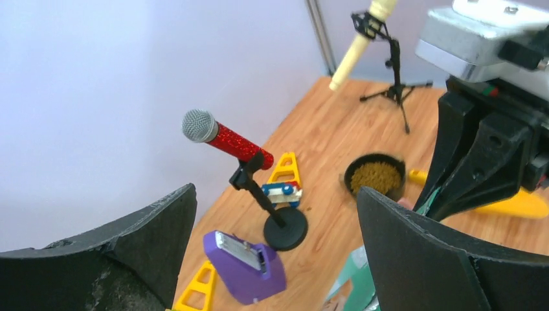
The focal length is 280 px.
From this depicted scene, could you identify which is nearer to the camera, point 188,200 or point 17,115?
point 188,200

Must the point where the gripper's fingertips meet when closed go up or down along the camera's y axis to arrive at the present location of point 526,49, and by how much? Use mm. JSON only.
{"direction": "up", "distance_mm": 64}

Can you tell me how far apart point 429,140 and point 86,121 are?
74.5 centimetres

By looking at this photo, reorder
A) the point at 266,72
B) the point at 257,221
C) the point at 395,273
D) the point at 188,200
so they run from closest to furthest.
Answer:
the point at 395,273, the point at 188,200, the point at 257,221, the point at 266,72

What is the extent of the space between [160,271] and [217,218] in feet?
2.265

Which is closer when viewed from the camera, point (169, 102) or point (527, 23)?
point (527, 23)

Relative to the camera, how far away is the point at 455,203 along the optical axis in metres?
0.223

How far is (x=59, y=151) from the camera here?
516mm

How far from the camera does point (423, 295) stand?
83mm

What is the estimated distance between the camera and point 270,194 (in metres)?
0.692

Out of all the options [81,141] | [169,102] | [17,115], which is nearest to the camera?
[17,115]

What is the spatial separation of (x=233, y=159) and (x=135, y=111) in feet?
1.003

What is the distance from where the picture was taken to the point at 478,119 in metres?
0.180

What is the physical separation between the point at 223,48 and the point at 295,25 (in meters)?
0.280

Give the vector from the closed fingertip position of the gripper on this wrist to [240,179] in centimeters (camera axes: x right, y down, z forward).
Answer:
(-6.9, 2.1, 35.5)

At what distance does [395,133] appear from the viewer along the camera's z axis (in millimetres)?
720

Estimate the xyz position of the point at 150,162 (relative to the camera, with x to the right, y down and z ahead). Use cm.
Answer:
(-30.0, 1.1, 64.8)

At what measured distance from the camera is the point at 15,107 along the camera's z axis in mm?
458

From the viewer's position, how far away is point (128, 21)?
54.2cm

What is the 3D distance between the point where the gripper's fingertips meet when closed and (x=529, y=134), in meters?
0.143

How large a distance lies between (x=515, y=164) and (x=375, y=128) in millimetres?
593

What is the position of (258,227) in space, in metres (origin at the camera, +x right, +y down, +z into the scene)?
(-0.052, 0.173, 0.699)

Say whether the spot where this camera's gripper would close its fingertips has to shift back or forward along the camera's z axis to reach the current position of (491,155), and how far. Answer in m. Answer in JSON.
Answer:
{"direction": "forward", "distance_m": 0.022}

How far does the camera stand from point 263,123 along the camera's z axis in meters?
0.872

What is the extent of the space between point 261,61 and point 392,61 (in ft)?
1.158

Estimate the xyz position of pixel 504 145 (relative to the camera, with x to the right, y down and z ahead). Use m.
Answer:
(0.129, -0.007, 0.159)

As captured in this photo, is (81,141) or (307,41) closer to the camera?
(81,141)
